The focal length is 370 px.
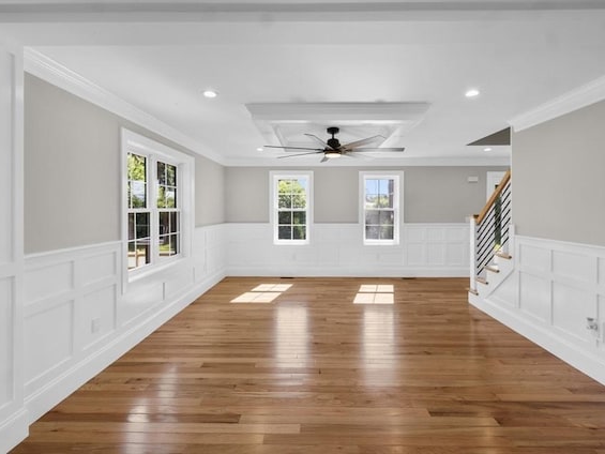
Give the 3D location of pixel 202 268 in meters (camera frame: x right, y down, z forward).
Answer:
(-1.64, 0.68, 6.25)

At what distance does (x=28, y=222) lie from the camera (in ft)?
8.20

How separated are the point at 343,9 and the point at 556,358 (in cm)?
350

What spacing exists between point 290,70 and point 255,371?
8.09ft

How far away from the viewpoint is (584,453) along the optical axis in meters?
2.05

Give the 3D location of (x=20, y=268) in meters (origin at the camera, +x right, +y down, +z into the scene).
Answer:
(-1.64, 0.24, 2.24)

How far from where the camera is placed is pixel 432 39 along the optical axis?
6.56 feet

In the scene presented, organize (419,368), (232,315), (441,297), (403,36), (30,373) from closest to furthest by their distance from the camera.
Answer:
(403,36), (30,373), (419,368), (232,315), (441,297)

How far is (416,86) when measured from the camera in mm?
3215

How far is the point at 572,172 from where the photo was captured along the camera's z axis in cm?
334

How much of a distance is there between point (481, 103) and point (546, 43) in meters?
1.71

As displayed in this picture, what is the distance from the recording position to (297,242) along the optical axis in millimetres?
7793

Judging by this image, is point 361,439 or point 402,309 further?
point 402,309

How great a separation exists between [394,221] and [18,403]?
6611 mm

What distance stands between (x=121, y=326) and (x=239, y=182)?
14.9 ft

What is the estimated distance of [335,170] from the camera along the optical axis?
25.1 ft

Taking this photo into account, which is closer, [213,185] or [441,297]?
[441,297]

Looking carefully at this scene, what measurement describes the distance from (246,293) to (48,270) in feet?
12.0

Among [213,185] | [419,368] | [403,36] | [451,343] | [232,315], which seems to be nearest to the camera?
[403,36]

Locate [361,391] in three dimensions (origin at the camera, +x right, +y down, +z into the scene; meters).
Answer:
(0.44, 1.23, 2.78)

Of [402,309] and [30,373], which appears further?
[402,309]

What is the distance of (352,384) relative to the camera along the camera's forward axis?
9.46ft

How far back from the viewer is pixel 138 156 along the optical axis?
4379 millimetres
